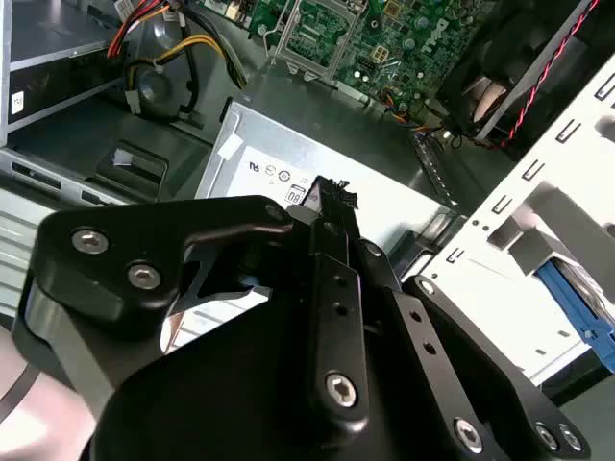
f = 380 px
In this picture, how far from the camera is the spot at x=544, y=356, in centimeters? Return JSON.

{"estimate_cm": 50.3}

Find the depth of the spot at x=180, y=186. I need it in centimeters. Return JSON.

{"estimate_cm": 27.8}

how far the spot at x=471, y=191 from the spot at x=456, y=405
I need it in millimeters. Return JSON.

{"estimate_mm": 194}

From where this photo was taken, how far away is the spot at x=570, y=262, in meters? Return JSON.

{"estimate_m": 0.363}

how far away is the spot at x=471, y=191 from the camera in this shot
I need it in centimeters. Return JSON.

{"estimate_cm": 23.8}

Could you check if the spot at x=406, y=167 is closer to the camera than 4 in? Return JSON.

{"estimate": false}

